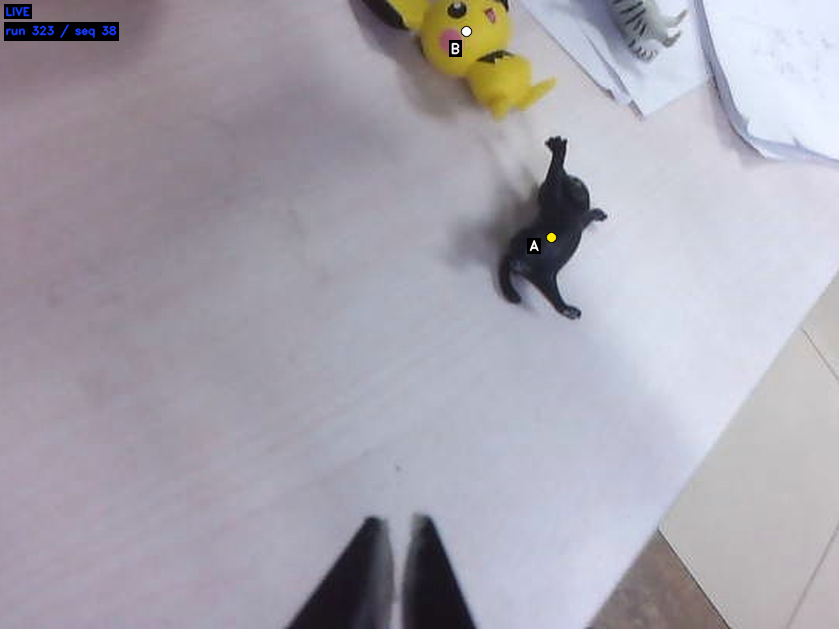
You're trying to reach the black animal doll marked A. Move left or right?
That's right.
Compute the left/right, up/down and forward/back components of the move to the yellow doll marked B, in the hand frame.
0.2 inches to the right, 1.2 inches up and 7.4 inches forward in the hand's frame.
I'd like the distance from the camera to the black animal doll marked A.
The black animal doll marked A sits about 9.4 inches away.
